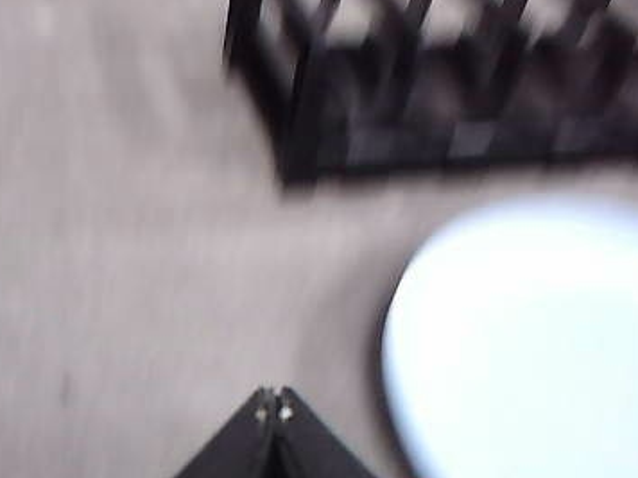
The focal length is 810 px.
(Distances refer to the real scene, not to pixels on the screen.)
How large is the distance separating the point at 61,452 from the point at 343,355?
109 millimetres

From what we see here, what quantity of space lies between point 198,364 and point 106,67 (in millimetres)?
212

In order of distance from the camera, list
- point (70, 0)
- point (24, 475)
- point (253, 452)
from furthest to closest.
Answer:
point (70, 0), point (24, 475), point (253, 452)

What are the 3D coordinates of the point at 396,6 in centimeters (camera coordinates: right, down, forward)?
(3.4, -10.4, 36.7)

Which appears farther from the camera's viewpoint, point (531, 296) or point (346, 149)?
point (346, 149)

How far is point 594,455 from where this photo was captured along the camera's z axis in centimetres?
28.6

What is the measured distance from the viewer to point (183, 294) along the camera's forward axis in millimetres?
313

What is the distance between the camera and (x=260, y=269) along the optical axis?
334 mm

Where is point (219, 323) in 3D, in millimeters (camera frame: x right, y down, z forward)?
(-38, 32, 306)

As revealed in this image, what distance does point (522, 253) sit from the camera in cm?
34.6

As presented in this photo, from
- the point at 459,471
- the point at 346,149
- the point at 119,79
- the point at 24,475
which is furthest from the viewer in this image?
the point at 119,79

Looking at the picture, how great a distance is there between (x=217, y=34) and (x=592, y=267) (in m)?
0.259

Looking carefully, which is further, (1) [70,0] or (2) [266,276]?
(1) [70,0]

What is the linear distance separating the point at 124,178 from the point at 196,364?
0.113m

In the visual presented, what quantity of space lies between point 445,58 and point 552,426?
0.838 feet

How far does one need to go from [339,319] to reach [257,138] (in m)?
0.125

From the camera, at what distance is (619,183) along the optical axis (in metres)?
0.435

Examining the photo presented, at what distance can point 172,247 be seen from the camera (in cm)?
33.2

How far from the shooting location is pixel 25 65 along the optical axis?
16.53 inches

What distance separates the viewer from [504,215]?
13.70 inches

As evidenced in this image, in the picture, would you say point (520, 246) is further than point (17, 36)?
No

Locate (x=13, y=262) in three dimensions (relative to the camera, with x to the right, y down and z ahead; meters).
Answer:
(-0.118, 0.009, 0.308)

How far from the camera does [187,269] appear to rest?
32.5cm
